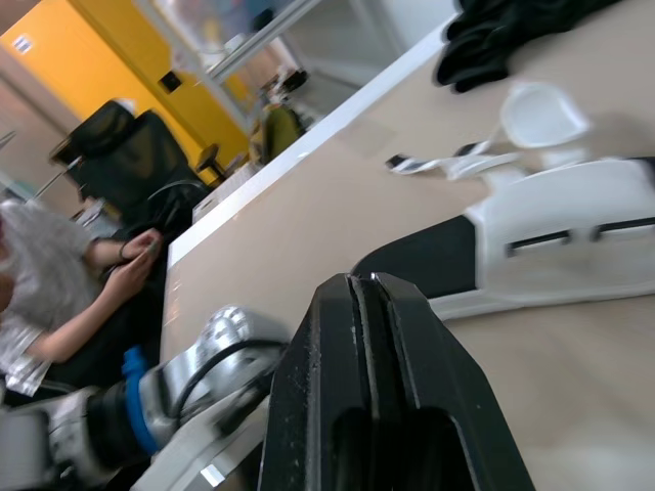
Measured in 3D, the distance from the seated person @ 51,297 to point 508,114 is 124.7 cm.
For point 199,428 versus the seated person @ 51,297, the deeper object is the seated person @ 51,297.
The z-distance from the camera to point 92,413 is 26.9 cm.
The distance between the lens and point 77,296 is 120.5 cm.
The distance from the camera to point 484,31 comes out to 48.9 cm.
The distance from the camera to point 214,398 is 24.9 cm.
Of point 508,114 and point 101,430, the one nearer the lens is point 101,430.
